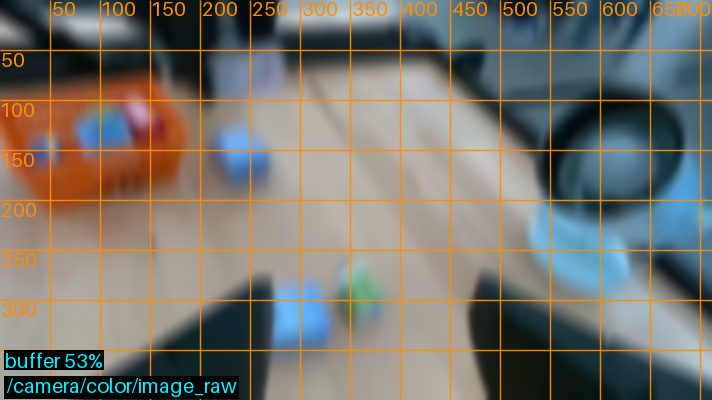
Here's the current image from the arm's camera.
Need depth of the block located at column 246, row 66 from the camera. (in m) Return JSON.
{"estimate_m": 0.302}
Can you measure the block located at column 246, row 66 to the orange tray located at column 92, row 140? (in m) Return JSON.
{"estimate_m": 0.219}
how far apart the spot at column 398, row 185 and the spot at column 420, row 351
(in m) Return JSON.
{"estimate_m": 0.206}
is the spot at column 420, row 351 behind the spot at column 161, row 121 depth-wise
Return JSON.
{"estimate": false}
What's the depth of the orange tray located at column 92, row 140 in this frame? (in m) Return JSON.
{"estimate_m": 0.434}
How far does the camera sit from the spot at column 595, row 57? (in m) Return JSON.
{"estimate_m": 3.231}
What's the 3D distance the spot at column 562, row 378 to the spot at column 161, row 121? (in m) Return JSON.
{"estimate_m": 0.498}
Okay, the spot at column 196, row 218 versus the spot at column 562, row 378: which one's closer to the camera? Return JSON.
{"estimate": "spot at column 562, row 378"}
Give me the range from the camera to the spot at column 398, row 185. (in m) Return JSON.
{"estimate_m": 0.551}
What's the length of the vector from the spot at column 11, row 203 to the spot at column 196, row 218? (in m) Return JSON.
{"estimate_m": 0.166}
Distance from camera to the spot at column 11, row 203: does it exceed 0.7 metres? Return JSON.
{"estimate": false}
